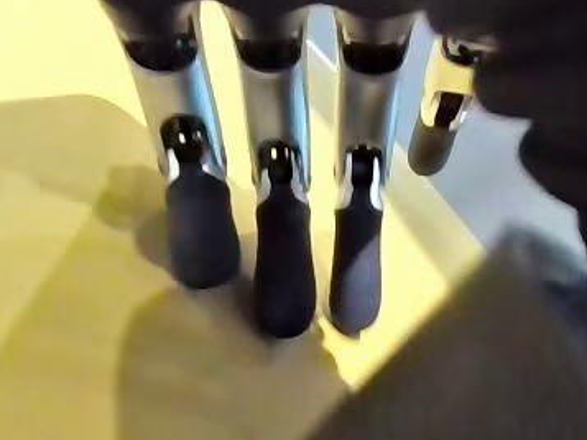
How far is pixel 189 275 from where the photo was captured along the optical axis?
4.01 inches

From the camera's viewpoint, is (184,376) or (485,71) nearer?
(485,71)

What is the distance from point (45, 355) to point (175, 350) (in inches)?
0.83

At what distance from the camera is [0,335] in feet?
0.236

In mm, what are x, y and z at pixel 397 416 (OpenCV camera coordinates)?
(15, 28, 70)

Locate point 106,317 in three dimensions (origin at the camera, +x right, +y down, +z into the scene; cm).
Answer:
(-3.2, 1.7, 8.7)

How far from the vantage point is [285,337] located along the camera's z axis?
11.1 cm

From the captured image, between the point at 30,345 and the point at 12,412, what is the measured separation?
0.010 m

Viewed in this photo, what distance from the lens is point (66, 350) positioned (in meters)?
0.078

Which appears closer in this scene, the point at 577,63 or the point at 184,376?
the point at 577,63

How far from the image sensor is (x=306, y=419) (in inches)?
3.52

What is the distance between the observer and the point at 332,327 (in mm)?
124

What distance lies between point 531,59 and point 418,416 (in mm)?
46

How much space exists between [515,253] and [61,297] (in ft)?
0.227

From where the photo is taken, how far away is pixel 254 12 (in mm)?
65

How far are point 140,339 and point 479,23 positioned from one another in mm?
69

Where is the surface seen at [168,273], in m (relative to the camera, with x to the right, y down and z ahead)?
(-0.025, 0.011, 0.102)

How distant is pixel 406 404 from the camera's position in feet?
0.230

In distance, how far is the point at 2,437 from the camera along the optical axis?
6.5cm

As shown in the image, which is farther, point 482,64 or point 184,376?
point 184,376

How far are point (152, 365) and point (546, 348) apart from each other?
6.1 centimetres
